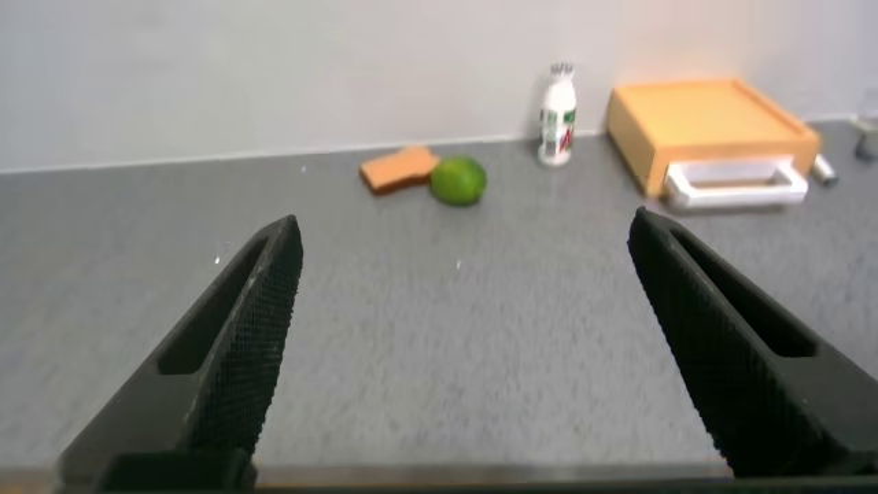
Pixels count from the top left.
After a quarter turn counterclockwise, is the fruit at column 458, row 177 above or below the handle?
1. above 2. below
2
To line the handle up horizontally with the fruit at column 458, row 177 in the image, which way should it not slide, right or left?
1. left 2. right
2
